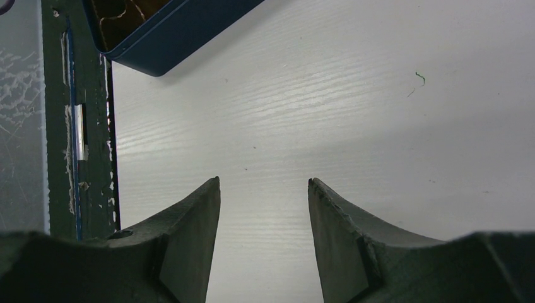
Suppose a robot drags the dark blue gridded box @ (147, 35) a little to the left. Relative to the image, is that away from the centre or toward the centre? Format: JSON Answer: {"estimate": "away from the centre"}
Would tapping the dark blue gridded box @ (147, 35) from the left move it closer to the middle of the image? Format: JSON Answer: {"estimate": "yes"}
